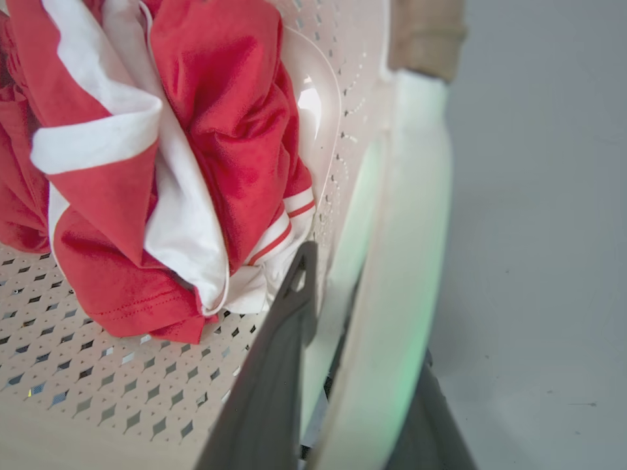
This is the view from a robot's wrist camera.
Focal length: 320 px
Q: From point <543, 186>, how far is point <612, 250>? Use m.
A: 0.125 meters.
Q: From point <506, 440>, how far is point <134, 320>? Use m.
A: 0.440 meters.
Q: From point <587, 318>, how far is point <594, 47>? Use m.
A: 0.333 meters.
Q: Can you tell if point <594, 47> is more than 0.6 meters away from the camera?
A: No.
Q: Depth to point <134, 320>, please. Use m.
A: 0.195 meters.
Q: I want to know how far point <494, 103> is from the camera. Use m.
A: 0.367 meters.
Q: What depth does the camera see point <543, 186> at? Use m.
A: 0.376 meters.
